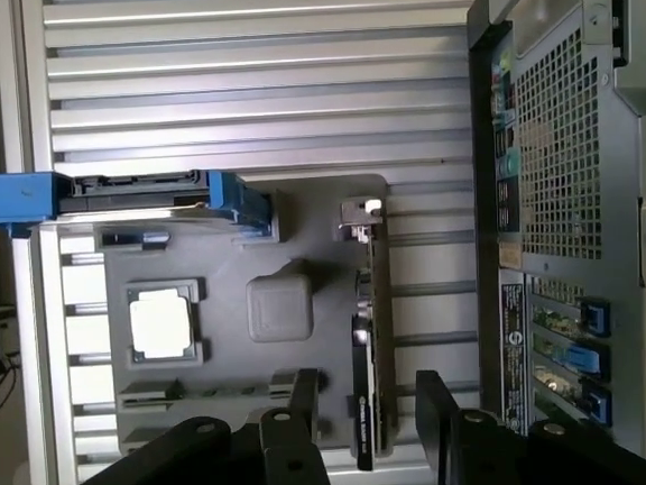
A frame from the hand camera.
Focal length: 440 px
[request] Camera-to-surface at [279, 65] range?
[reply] 0.340 m
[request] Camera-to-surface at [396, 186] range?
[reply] 0.340 m
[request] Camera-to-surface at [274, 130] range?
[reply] 0.342 m
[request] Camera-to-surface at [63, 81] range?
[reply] 0.347 m
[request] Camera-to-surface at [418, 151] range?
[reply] 0.338 m
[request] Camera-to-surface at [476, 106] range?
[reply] 0.321 m
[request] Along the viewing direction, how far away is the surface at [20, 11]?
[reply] 0.350 m
